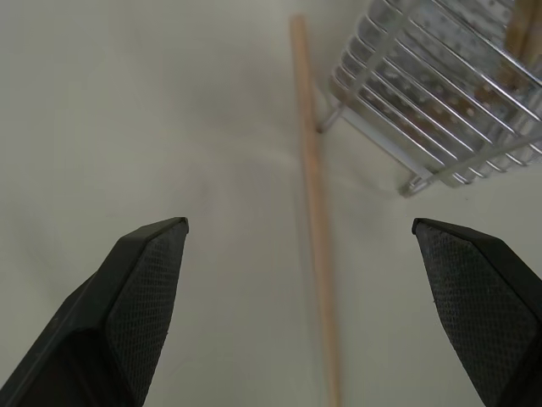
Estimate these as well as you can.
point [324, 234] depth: 18.2 centimetres
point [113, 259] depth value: 6.9 centimetres
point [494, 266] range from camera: 6.8 centimetres
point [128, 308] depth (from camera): 6.2 centimetres
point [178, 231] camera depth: 9.6 centimetres
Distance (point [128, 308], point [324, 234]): 13.2 centimetres
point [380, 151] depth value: 18.7 centimetres
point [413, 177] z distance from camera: 18.5 centimetres
